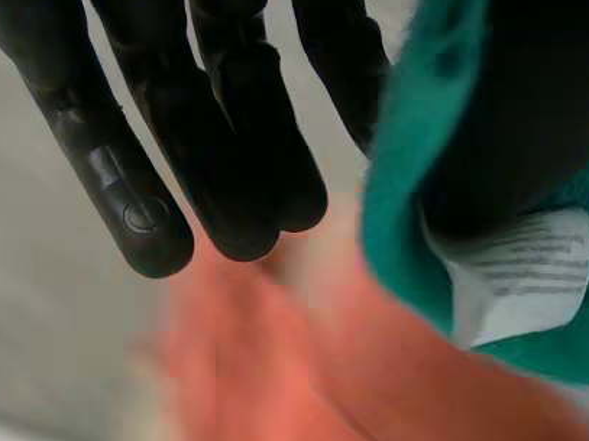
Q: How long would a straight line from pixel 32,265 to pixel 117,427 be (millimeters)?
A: Straight line: 192mm.
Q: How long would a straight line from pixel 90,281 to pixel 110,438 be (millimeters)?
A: Straight line: 171mm.
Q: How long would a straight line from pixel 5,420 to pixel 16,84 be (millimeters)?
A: Straight line: 337mm.
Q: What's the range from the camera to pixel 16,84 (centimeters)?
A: Roughly 57.2cm from the viewpoint.
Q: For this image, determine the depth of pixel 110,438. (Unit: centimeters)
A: Maybe 59.3cm.
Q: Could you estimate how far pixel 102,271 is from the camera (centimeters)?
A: It's roughly 59.0cm from the lens.
